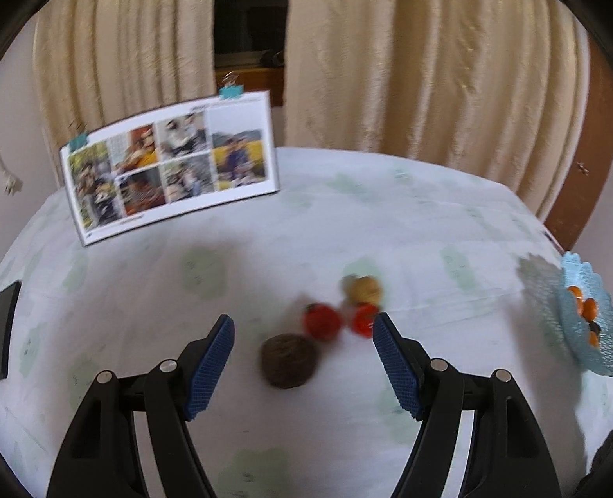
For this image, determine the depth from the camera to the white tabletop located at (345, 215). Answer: 29.2 centimeters
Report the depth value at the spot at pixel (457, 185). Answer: 39.9 centimeters
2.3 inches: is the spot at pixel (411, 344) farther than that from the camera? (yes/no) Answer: Yes
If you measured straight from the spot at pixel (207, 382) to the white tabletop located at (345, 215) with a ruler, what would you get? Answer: 25.1 centimeters
